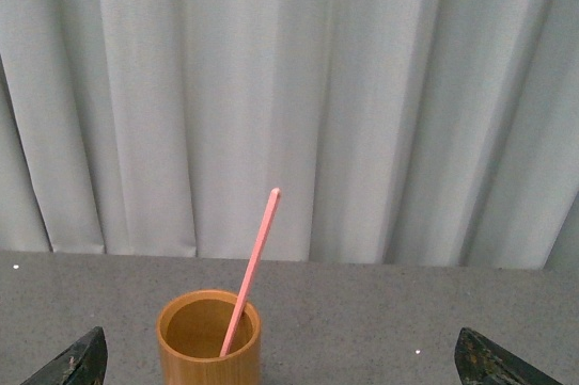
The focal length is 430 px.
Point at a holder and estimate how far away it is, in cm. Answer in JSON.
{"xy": [209, 379], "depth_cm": 30.6}
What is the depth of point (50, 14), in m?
0.487
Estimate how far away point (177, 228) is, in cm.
62.2
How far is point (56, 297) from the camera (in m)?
0.560
